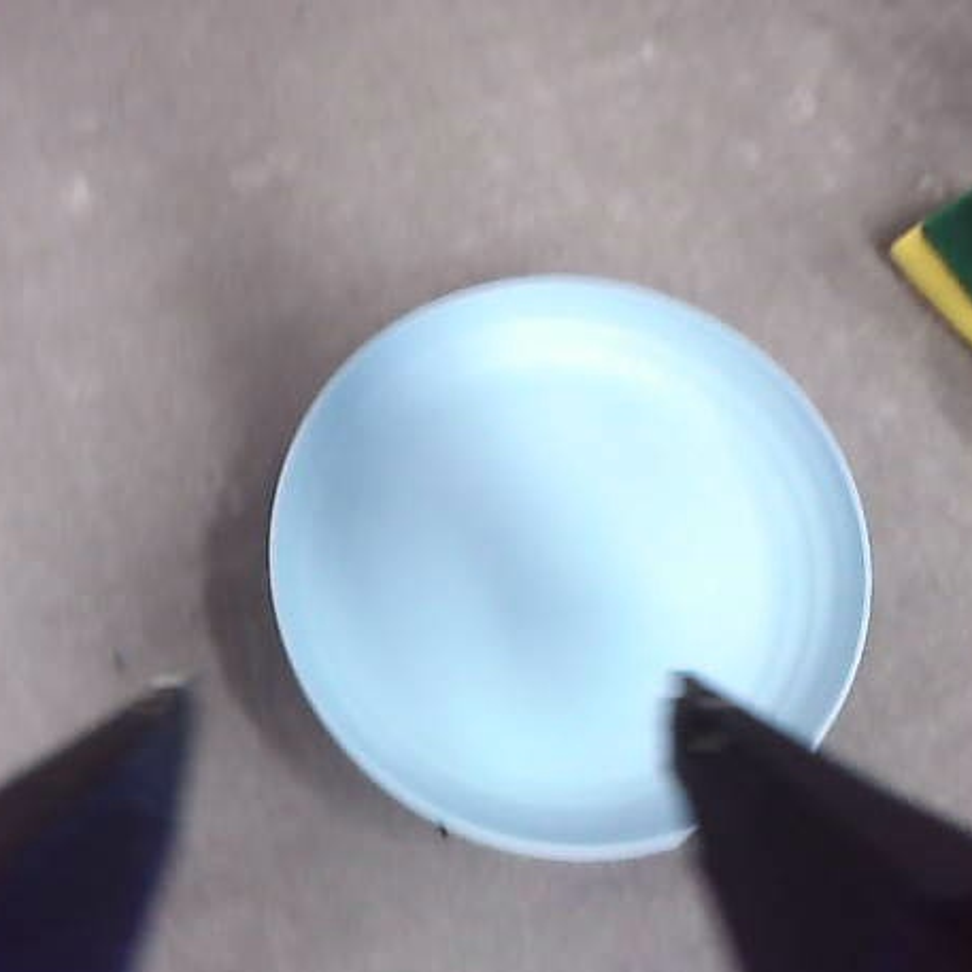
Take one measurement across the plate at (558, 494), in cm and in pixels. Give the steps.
True size: about 20.4 cm
Opposite edges: (330, 733), (798, 389)
Size in the image = sqrt((798 - 330)^2 + (733 - 389)^2) = 581 px
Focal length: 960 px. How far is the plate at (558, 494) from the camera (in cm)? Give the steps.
Distance from the camera = focal length * true size / size in the image = 960 * 20.4 / 581 = 33.7 cm
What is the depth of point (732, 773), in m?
0.11
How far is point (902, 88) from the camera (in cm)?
43.1
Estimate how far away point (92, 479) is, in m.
0.36
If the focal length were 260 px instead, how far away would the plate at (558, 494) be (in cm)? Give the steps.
Distance from the camera = focal length * true size / size in the image = 260 * 20.4 / 581 = 9.1 cm
